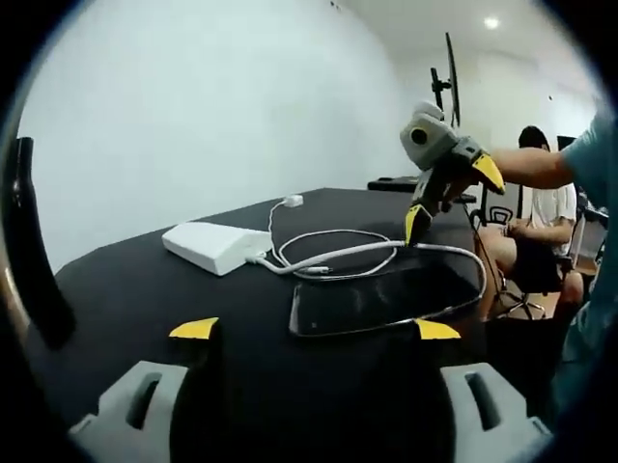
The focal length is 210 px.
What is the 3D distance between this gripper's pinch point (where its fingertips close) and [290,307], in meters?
0.048

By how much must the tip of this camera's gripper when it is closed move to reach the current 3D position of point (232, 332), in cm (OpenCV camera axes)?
(-5.9, 2.6, 1.0)

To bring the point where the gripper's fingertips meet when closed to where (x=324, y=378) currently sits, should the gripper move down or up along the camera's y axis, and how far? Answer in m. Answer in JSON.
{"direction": "down", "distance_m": 0.034}

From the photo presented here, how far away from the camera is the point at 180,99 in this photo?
0.437 m

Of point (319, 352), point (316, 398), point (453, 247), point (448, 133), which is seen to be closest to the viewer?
point (316, 398)

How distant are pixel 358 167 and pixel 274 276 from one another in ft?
4.036

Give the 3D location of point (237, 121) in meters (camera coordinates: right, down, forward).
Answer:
(-0.276, -0.401, 0.623)

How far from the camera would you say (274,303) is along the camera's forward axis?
0.563ft

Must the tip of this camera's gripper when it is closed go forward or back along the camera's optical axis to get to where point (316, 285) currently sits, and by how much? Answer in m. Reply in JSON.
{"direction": "forward", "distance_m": 0.070}

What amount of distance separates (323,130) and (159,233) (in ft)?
2.950

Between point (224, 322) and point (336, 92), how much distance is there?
1.281 meters

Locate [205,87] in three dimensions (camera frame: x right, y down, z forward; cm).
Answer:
(-36.5, -48.9, 48.7)

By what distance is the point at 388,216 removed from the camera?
0.438 metres

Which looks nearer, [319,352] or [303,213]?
[319,352]

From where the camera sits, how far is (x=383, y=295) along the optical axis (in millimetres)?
165

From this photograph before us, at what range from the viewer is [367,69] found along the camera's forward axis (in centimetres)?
124.4

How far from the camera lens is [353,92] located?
1.147 m

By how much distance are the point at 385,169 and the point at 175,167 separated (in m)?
1.596

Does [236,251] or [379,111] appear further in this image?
[379,111]

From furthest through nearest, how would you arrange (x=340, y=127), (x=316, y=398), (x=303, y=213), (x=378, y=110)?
(x=378, y=110), (x=340, y=127), (x=303, y=213), (x=316, y=398)

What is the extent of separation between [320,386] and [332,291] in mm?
96

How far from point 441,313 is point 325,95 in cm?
116.4

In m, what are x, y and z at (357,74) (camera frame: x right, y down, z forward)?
(0.328, -1.164, 1.154)

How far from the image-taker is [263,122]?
0.709 metres

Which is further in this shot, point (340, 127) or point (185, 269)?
point (340, 127)

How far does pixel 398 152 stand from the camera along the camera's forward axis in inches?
73.79

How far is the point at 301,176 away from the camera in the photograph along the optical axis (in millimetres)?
926
